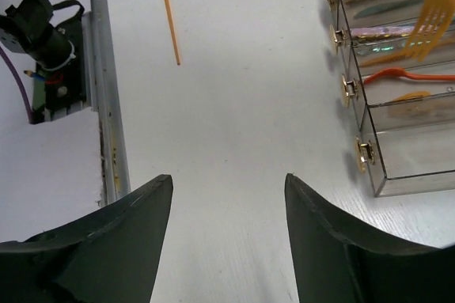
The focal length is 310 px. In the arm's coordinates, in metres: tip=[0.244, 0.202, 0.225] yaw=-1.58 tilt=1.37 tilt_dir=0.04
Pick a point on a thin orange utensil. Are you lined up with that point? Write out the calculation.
Thin orange utensil: pixel (440, 5)
Spot straight below the gripper: (276, 252)
Offset right in the image ≈ 0.230 m
Offset up in the image ≈ 0.295 m
Image right, in the arm's axes = (cos(yaw), sin(yaw)) = (cos(-1.58), sin(-1.58)) = (-0.009, -1.000)
Image up, in the arm's axes = (-sin(yaw), cos(yaw)) = (1.000, -0.009)
Move = offset right × image right + offset up × image up = 0.230 × (-0.009, -1.000) + 0.295 × (1.000, -0.009) = (0.293, -0.233) m
New position = tip + move = (0.244, 0.202) + (0.293, -0.233) = (0.537, -0.031) m
Length of the move = √(0.293² + (-0.233)²) = 0.374 m
Lined up (within 0.02 m)? 0.374 ≥ 0.02, so no
